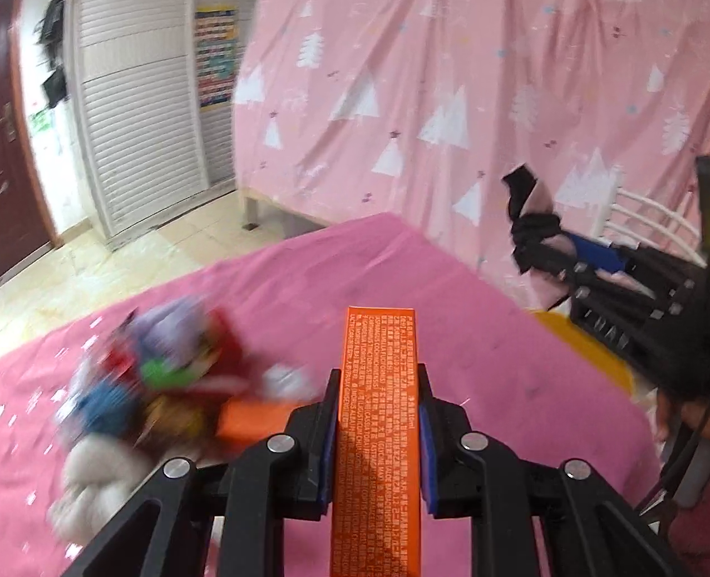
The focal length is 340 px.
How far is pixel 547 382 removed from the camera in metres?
0.228

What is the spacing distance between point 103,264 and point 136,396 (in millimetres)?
1995

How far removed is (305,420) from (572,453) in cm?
20.1

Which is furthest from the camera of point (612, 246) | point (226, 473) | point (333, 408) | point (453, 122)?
point (453, 122)

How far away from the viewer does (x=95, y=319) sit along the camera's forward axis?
26.4 centimetres

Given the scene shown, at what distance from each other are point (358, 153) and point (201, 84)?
4.406ft

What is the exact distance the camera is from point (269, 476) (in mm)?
64

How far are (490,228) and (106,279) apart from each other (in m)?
1.859

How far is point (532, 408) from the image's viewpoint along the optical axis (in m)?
0.211

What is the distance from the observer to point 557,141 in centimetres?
89.1

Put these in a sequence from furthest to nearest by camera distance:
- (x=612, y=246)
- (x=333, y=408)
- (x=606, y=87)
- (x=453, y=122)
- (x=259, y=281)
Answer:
(x=453, y=122)
(x=606, y=87)
(x=259, y=281)
(x=612, y=246)
(x=333, y=408)

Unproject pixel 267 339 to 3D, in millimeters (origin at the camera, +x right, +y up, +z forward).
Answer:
(-69, -39, 261)

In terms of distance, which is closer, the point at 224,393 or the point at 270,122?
the point at 224,393

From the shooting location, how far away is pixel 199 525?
5.6cm

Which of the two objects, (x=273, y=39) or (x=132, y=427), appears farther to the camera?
(x=273, y=39)

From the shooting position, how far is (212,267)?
32.5cm

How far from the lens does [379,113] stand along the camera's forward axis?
112.5 centimetres

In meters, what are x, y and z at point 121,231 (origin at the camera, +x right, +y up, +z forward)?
(-1.427, 0.351, 1.707)

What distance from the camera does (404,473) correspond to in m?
0.080

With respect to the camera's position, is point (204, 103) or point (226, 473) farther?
point (204, 103)

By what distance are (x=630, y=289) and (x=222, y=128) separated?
2403 millimetres

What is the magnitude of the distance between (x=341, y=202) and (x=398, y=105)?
1.475ft

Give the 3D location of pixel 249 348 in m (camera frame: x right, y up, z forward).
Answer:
(-0.082, -0.046, 0.252)
